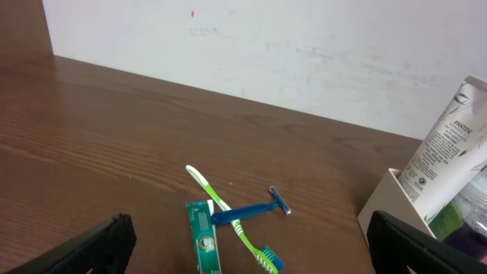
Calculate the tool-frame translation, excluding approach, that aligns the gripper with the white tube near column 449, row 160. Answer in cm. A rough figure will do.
Right: 20 cm / down: 5 cm

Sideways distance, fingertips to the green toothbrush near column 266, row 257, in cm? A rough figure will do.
Right: 2 cm

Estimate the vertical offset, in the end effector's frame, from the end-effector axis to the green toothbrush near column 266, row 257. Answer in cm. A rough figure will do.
Down: 15 cm

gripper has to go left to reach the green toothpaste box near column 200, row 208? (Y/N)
Y

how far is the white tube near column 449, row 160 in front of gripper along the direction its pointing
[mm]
137 mm

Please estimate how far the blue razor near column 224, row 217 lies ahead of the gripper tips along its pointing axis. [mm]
145 mm

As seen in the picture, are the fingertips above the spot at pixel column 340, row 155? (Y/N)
N

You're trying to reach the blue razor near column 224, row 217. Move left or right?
Left

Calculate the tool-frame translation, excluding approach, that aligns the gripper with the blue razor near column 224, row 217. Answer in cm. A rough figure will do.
Left: 2 cm / down: 14 cm

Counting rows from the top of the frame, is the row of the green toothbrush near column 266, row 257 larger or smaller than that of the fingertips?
Larger

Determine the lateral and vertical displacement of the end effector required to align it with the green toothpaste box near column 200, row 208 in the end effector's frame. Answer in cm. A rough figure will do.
Left: 5 cm / down: 13 cm

